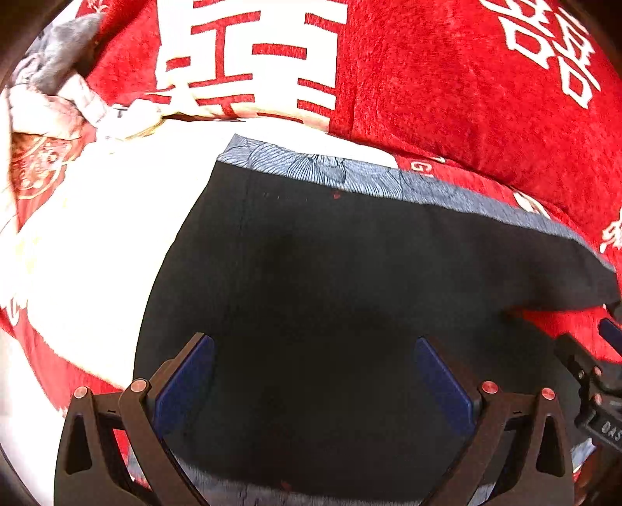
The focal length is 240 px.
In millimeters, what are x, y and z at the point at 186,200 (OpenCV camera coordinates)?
(-134, -67, 222)

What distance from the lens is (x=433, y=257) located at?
0.185 m

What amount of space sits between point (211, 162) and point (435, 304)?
0.920 feet

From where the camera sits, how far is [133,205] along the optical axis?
0.211 metres

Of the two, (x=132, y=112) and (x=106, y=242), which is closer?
(x=106, y=242)

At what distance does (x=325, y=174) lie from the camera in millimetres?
224

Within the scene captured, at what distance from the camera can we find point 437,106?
21.5 centimetres

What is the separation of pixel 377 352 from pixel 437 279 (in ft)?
0.262

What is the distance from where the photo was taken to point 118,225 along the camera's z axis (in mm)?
197

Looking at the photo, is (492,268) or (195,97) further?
(195,97)

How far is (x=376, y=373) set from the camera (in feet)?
0.449

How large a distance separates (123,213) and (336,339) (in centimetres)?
26.0

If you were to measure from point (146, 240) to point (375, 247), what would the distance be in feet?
0.704

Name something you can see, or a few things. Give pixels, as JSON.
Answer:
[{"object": "seat cover", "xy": [97, 241]}]

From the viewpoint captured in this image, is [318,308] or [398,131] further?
[398,131]

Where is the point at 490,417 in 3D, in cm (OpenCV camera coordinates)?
(5.5, 4.8, 4.7)

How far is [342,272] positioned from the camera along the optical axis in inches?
6.81

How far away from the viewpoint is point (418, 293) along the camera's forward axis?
0.552 feet
